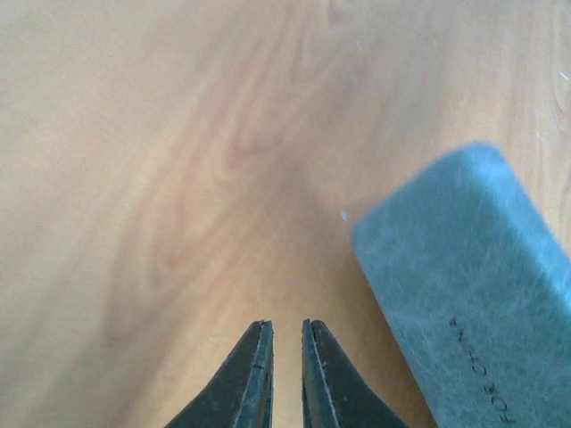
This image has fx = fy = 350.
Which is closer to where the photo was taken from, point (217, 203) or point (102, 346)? point (102, 346)
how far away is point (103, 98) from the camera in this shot roughly 17.0cm
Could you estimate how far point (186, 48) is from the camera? roughly 19.8cm
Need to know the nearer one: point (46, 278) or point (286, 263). point (46, 278)
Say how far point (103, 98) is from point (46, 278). roughly 9.0cm
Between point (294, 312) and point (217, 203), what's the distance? roughly 6.0cm
